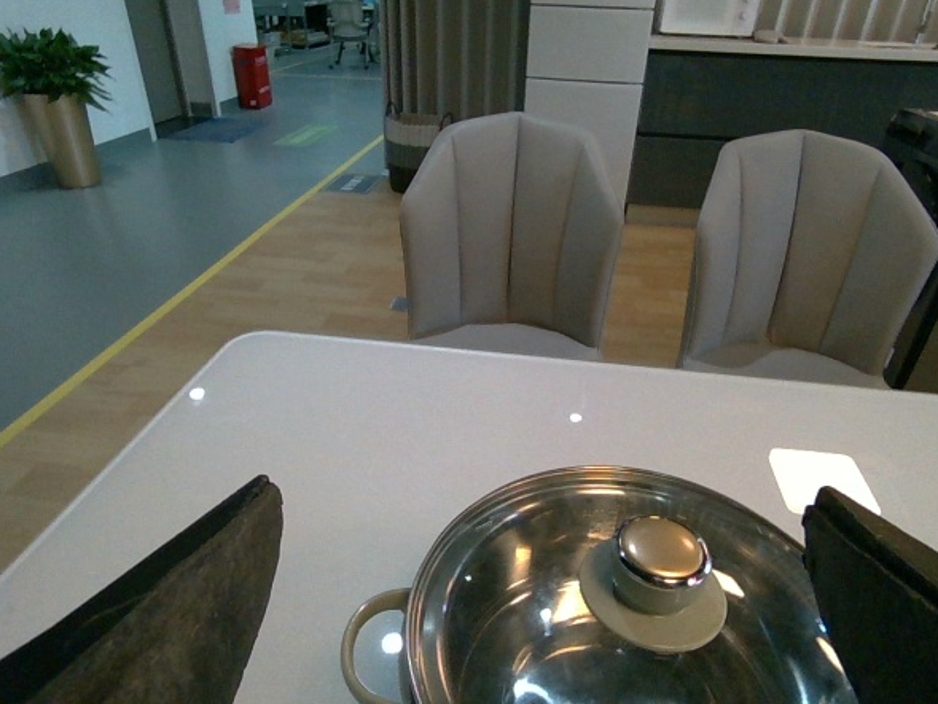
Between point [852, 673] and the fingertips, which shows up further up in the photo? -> the fingertips
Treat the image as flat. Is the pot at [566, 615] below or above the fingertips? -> below
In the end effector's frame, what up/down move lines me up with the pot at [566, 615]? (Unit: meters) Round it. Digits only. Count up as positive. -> -0.28
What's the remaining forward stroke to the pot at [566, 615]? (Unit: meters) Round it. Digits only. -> 0.20
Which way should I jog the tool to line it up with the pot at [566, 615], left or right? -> right
